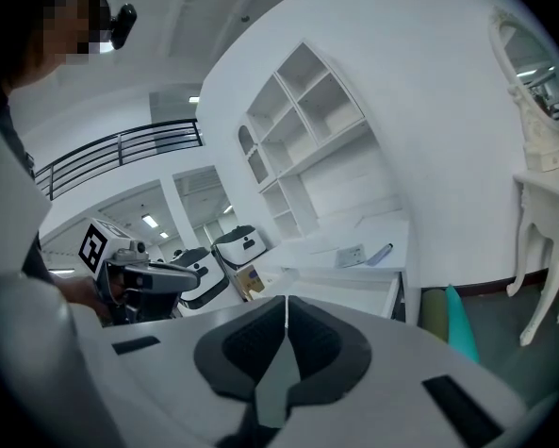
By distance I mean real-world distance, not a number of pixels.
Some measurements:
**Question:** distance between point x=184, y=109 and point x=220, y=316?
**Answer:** I get 3.957m.

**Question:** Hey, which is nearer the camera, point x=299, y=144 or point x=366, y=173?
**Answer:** Point x=366, y=173 is the nearer one.

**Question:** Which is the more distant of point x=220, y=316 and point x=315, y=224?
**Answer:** That would be point x=315, y=224.

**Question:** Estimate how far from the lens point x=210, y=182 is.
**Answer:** It's roughly 3.284m from the lens.

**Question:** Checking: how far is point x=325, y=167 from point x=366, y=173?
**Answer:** They're about 0.303m apart.

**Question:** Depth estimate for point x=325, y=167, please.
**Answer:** Estimated at 0.993m.

